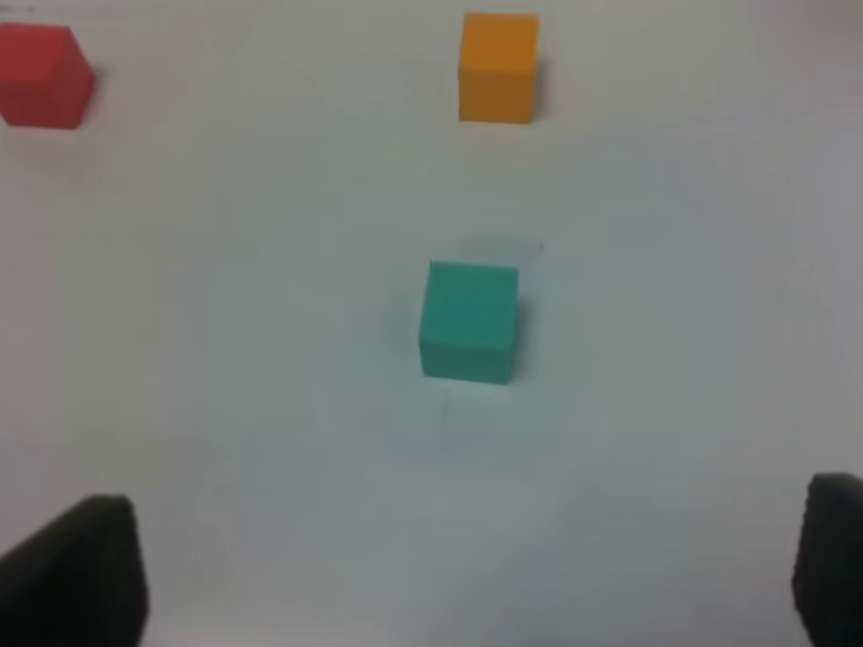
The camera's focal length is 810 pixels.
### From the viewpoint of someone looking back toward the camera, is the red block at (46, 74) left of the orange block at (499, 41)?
No

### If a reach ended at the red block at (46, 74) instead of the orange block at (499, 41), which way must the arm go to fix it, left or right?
Right

